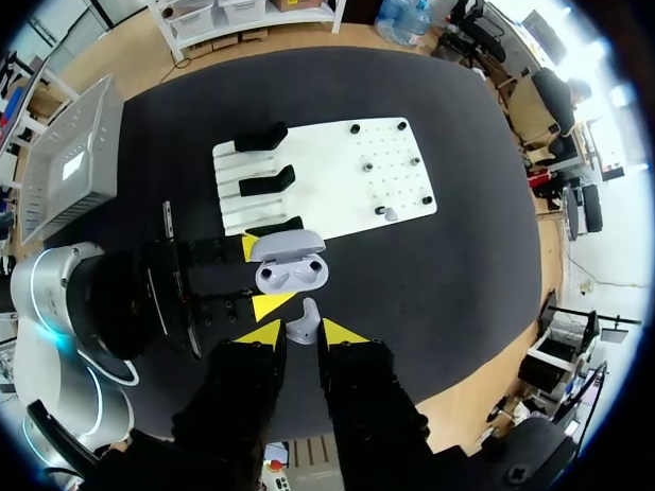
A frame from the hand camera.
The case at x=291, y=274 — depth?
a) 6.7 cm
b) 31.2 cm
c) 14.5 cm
c) 14.5 cm
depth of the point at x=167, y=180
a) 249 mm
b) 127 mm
a) 249 mm
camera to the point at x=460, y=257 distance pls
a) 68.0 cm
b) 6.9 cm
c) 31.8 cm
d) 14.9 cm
c) 31.8 cm
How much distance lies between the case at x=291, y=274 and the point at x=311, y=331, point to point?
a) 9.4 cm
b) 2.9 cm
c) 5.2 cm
c) 5.2 cm
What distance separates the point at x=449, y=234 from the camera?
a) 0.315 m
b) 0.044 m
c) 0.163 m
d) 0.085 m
a) 0.315 m
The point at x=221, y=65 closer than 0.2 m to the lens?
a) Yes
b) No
b) No
